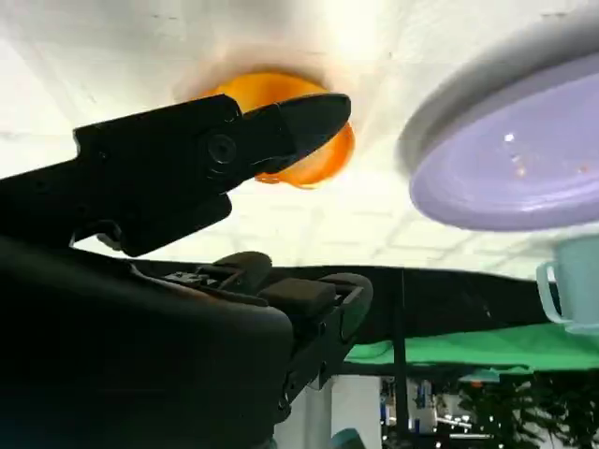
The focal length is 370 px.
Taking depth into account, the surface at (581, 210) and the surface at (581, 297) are 14.4 cm apart.
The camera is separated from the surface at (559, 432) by 317.7 cm.
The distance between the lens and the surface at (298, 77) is 19.1 cm.
